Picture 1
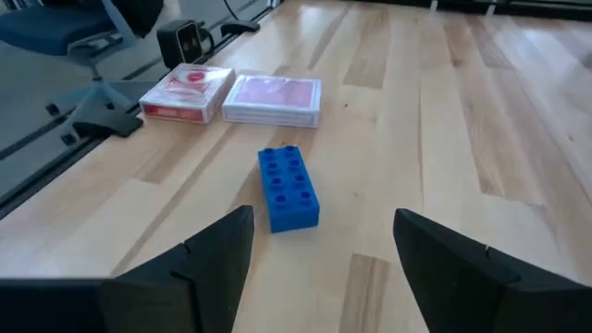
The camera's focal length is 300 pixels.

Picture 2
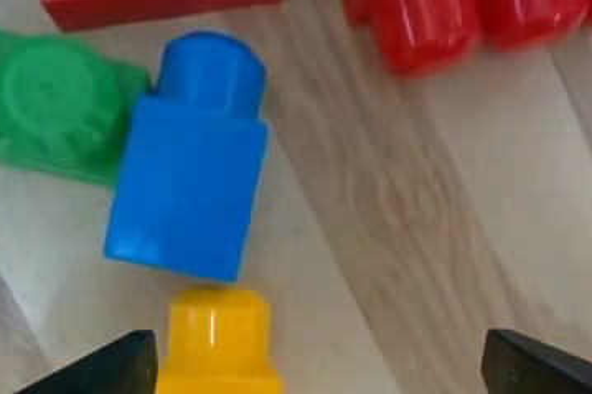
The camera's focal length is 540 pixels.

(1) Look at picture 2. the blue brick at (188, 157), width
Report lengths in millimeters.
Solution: About 30 mm across.
